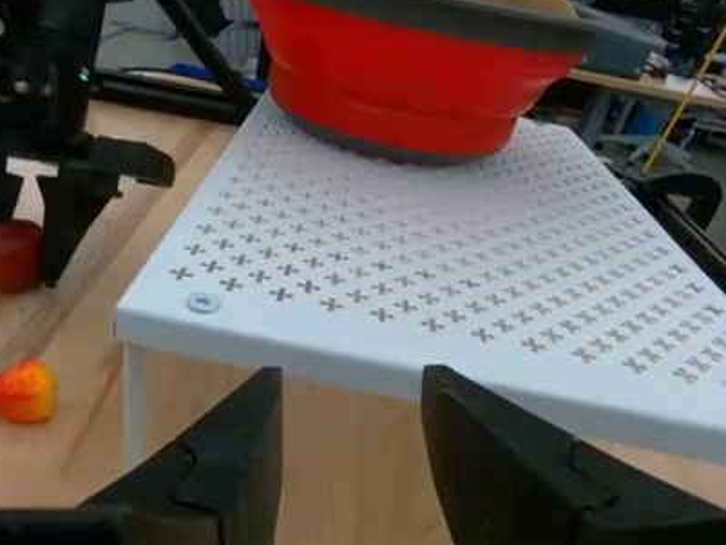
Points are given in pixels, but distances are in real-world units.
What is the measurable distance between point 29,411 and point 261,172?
0.162 metres

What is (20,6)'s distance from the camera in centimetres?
31.5

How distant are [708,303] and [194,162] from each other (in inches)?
18.94

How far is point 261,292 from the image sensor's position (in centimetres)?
17.7

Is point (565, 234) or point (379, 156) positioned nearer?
point (565, 234)

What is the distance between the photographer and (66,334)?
1.092 ft

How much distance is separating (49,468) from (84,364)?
74mm

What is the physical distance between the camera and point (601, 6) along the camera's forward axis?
2.037 meters

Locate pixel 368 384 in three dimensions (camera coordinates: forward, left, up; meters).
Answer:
(0.165, -0.001, -0.031)

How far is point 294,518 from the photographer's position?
263mm

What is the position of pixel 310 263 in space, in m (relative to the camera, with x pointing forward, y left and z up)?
(0.198, 0.018, 0.003)

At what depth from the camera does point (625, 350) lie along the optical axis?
19.4cm

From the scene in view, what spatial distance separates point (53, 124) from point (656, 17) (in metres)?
2.185

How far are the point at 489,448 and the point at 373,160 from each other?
0.229 metres

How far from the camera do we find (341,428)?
0.319 m

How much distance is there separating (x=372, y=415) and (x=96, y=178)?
21.2 centimetres

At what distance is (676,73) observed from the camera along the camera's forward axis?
2.286 meters

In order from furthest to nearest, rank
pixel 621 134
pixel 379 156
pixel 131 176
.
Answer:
1. pixel 621 134
2. pixel 131 176
3. pixel 379 156

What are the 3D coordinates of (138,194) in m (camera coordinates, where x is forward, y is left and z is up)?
(0.505, 0.199, 0.069)

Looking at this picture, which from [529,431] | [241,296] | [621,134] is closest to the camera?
[529,431]

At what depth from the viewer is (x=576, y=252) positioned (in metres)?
0.249

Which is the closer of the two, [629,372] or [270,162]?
[629,372]

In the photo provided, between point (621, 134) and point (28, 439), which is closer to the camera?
point (28, 439)
